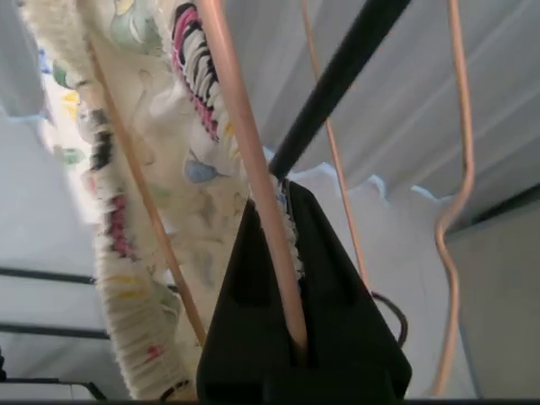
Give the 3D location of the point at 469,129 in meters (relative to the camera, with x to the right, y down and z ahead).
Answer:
(0.595, -0.217, 1.116)

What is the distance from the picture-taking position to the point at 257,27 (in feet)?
2.740

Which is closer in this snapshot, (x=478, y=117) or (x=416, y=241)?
(x=478, y=117)

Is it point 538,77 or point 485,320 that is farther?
point 485,320

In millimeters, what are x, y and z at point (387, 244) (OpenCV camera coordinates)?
(429, 154, 1363)

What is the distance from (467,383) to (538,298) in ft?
1.178

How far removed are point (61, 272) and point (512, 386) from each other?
4.482ft

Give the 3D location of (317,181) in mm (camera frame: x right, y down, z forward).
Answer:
(177, -80, 1392)

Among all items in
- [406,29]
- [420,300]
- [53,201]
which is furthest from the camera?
[420,300]

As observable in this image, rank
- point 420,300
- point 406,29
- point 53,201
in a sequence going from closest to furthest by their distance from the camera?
point 406,29, point 53,201, point 420,300

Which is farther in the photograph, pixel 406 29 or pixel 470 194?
pixel 470 194

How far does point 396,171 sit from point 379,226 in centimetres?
21.3

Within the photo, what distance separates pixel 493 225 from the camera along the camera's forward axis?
1277 millimetres

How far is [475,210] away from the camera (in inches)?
59.81

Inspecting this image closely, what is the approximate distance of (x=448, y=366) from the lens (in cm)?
122.9

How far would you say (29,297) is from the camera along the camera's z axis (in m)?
0.929

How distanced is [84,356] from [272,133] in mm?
838

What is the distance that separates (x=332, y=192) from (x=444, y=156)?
40.2 centimetres

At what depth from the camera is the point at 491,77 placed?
987mm

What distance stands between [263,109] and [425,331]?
918 millimetres

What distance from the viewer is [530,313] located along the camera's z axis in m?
1.117

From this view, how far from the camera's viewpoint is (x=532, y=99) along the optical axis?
1041 millimetres

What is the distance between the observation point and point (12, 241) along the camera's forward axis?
3.191ft
